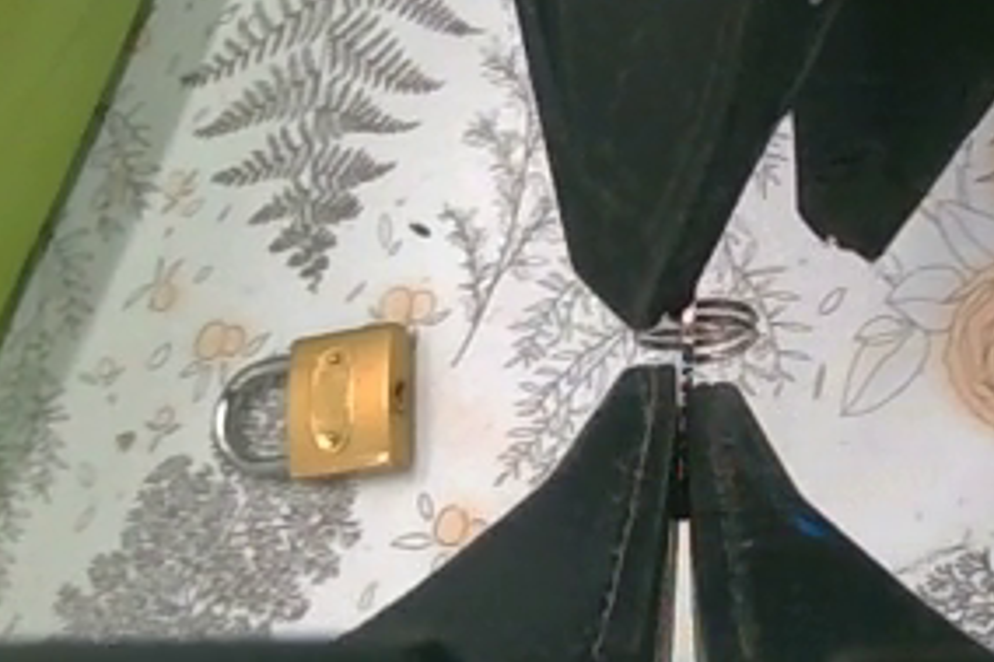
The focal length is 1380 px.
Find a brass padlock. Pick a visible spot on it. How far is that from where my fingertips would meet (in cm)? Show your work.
Where the fingertips would meet: pixel (684, 406), depth ~ 14.9 cm
Brass padlock: pixel (323, 411), depth ~ 34.4 cm
Forward = object depth - fingertip depth = 34.4 - 14.9 = 19.5 cm
Right of the fingertips ~ -9.2 cm
Down from the fingertips ~ 2.5 cm
Total distance = sqrt(forward**2 + right**2 + down**2) = sqrt(19.5**2 + (-9.2)**2 + 2.5**2) = 21.7 cm
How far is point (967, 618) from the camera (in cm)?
28.5
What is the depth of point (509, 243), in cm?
35.3
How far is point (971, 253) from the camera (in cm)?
30.8
